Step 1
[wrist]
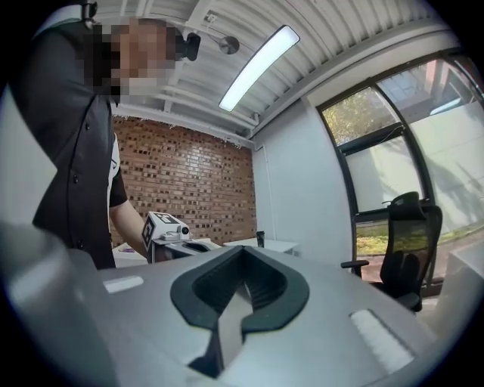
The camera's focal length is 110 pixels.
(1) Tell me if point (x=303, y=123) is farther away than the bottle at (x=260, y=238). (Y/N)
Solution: Y.
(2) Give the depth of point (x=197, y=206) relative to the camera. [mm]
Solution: Its depth is about 1424 mm.
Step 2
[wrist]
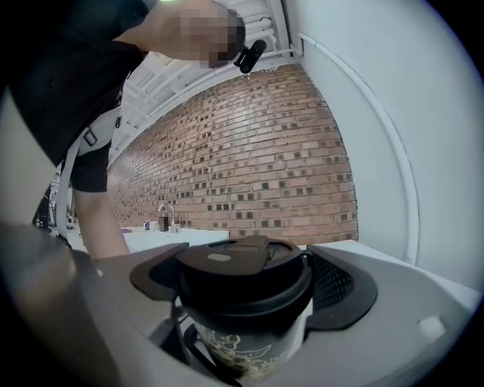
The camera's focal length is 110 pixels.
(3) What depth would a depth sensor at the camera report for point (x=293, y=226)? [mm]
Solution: Around 623 mm.
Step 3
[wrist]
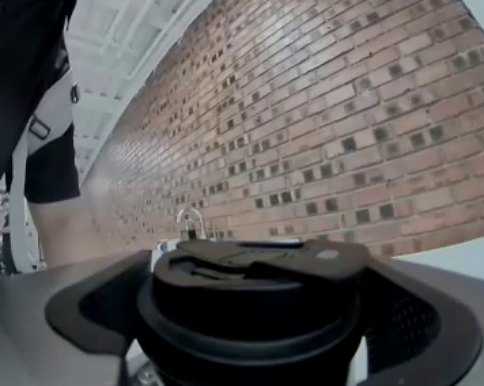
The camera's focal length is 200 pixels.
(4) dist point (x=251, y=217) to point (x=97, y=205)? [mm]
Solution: I get 3758 mm.
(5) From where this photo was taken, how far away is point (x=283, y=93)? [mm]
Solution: Its depth is about 763 mm.
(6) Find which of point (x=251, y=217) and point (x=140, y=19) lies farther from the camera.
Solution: The farther one is point (x=140, y=19).
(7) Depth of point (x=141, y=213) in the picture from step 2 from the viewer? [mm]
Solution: Somewhere near 1172 mm.
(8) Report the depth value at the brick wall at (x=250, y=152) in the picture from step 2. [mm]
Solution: Looks like 778 mm.
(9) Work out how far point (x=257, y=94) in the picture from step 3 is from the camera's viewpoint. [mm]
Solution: I'd estimate 853 mm.
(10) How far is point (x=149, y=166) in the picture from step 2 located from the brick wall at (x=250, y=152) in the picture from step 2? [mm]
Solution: They're about 1373 mm apart.
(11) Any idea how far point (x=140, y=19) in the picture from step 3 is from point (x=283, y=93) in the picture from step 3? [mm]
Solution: My estimate is 1515 mm.
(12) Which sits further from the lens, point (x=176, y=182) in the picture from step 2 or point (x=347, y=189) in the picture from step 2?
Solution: It would be point (x=176, y=182) in the picture from step 2.
